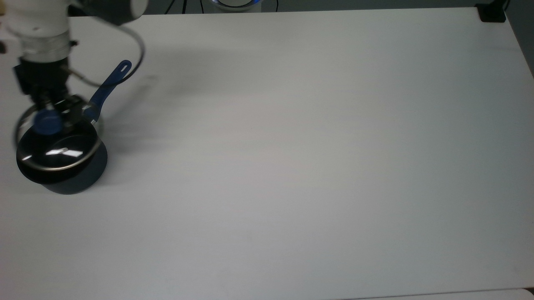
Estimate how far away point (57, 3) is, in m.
0.53
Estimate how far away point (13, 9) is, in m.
0.52
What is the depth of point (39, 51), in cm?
56.5
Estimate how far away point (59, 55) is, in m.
0.59
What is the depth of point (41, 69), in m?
0.59
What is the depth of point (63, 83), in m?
0.64
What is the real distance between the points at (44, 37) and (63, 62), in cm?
6.7
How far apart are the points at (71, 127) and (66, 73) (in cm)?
12.3
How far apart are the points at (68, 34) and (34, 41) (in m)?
0.05
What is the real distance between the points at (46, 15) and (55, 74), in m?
0.11
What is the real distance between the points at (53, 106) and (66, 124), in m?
0.05
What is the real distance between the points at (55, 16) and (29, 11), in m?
0.03
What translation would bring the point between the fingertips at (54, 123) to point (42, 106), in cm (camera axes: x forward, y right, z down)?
-1.0, -1.6, -3.2
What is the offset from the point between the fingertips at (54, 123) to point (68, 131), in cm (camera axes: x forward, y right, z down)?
-1.9, 3.8, 1.6
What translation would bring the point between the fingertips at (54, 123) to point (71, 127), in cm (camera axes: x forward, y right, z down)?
-1.6, 4.3, 0.8
